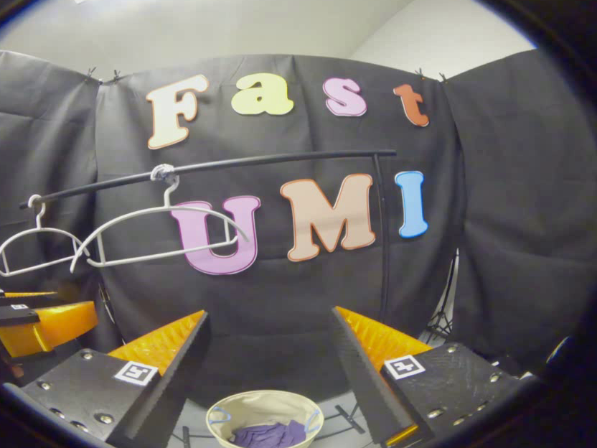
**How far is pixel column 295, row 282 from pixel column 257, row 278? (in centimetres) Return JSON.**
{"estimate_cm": 13.7}

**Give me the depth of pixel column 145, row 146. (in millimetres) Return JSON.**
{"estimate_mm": 651}

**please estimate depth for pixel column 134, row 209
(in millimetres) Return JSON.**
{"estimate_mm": 641}

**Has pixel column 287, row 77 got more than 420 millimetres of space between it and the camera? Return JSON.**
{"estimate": true}

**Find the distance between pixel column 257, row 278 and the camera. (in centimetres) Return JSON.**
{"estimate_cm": 76.9}

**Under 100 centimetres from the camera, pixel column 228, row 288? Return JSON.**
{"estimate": true}

